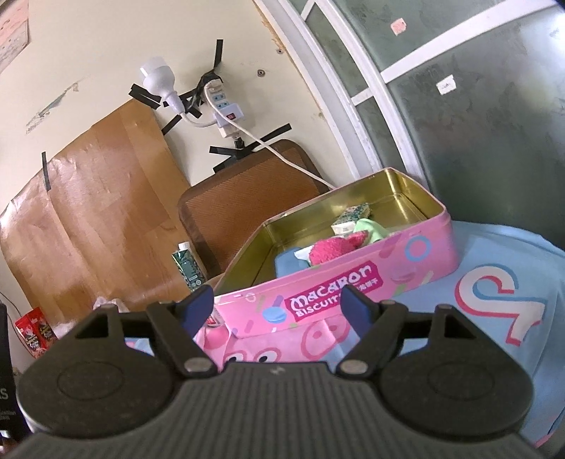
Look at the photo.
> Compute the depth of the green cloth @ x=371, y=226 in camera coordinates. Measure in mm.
roughly 318 mm
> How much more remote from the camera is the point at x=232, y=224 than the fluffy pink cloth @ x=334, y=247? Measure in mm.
roughly 357 mm
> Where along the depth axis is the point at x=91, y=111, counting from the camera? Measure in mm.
roughly 562 mm
